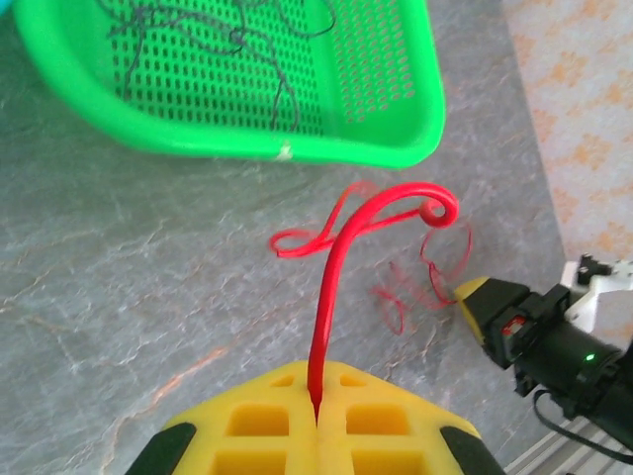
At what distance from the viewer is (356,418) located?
7.2cm

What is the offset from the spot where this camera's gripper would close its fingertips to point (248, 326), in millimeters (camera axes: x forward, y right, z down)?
(187, -47, 28)

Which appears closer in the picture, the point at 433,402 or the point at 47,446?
the point at 47,446

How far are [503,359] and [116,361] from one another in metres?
0.299

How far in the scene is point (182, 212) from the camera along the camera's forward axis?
270 mm

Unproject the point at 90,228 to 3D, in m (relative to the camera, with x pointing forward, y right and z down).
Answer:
(0.236, -0.135, -0.006)

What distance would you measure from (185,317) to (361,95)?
22.9 centimetres

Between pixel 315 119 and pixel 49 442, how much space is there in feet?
0.964

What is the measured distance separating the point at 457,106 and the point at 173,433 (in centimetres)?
50.6

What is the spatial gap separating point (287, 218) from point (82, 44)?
0.179 m

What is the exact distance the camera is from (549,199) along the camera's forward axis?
0.571 m

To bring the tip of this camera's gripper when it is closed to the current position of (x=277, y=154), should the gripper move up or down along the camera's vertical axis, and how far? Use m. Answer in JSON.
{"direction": "up", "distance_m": 0.078}

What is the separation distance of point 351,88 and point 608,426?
12.63 inches

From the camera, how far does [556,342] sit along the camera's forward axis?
0.303 metres

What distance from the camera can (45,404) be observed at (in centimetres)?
20.9

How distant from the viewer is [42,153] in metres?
0.230

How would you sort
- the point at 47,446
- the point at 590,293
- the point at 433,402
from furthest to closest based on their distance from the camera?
the point at 433,402 > the point at 590,293 > the point at 47,446

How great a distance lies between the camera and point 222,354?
26.6cm

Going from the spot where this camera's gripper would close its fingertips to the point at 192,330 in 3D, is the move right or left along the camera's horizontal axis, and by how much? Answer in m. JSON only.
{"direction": "left", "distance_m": 0.081}

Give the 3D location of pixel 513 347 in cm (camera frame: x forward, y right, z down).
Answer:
(31.2, 16.3, 8.8)

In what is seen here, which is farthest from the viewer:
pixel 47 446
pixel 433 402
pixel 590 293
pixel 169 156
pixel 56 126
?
pixel 433 402

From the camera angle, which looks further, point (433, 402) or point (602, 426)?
point (433, 402)

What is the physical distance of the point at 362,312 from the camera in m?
0.339

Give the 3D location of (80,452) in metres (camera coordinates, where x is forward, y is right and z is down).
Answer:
(0.213, -0.128, 0.119)

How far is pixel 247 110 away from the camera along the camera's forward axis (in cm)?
30.8

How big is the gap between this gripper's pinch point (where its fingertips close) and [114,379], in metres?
0.186

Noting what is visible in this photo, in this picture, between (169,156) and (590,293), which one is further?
(590,293)
